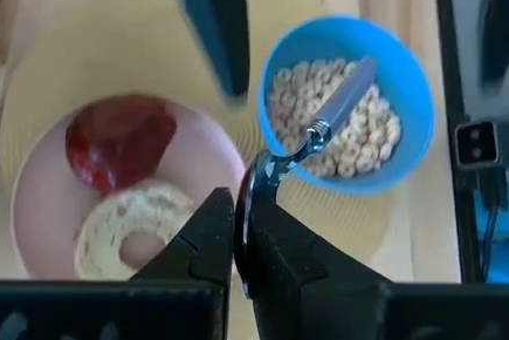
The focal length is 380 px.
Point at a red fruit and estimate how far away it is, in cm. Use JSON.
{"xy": [119, 143], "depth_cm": 27.3}
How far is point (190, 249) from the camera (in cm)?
6.9
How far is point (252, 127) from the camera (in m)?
0.369
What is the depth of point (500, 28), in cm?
8.9
